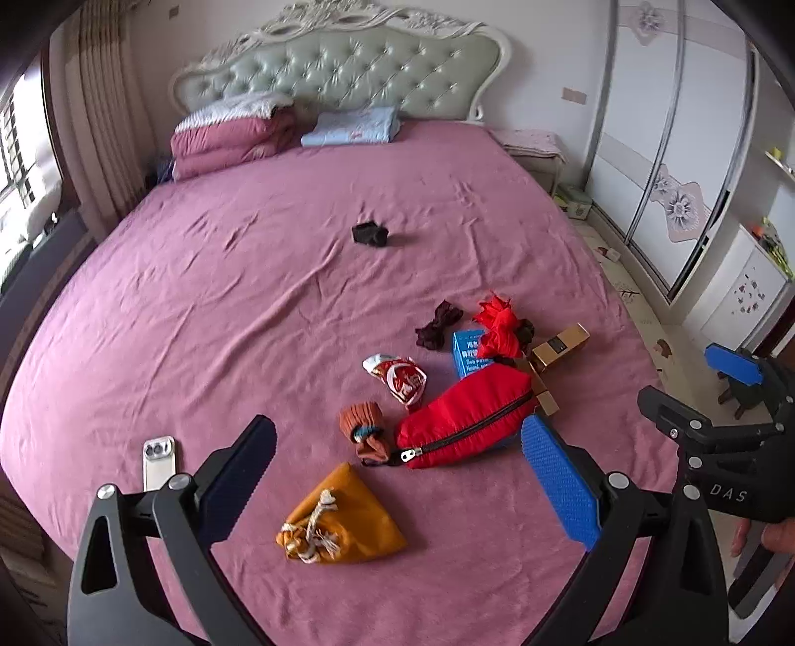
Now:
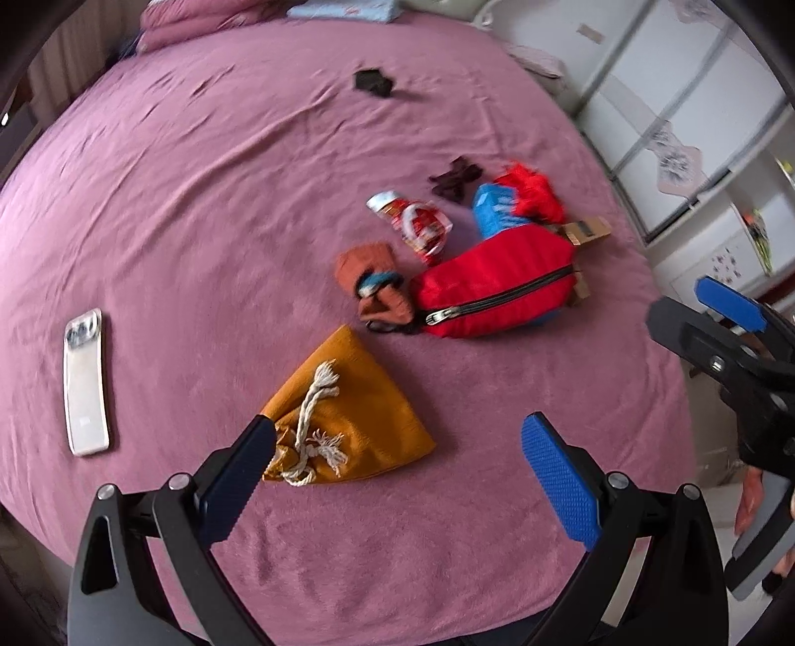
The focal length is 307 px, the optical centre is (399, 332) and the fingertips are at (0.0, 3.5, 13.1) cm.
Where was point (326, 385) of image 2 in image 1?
[327, 503]
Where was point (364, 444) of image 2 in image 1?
[352, 541]
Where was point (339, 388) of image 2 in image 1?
[337, 505]
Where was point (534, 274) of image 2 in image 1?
[488, 412]
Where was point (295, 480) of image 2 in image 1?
[306, 559]
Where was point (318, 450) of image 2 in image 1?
[321, 542]
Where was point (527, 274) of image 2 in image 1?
[482, 413]
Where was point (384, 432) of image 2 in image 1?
[367, 534]
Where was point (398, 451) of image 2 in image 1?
[377, 547]
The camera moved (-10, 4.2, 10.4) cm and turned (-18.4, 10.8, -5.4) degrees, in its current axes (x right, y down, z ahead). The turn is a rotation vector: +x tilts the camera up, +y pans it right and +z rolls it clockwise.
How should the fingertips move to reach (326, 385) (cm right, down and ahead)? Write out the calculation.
Same point in image 1: (327, 503)
Lens distortion: too large to triangulate
Depth by eye: about 22.0 cm
Right of the camera: about -5.4 cm
Down from the camera: about 4.0 cm
From the fingertips = (right, down, depth) - fingertips = (-5.4, 4.0, 22.0) - (0.0, 3.5, 13.1) = (-5.4, 0.5, 8.9) cm
Between the fingers? no
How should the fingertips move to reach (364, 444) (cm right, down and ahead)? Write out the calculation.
Same point in image 1: (352, 541)
Lens distortion: too large to triangulate
Depth by eye: about 21.1 cm
Right of the camera: about -2.5 cm
Down from the camera: about 8.2 cm
From the fingertips = (right, down, depth) - fingertips = (-2.5, 8.2, 21.1) - (0.0, 3.5, 13.1) = (-2.5, 4.7, 8.0) cm
Between the fingers? no
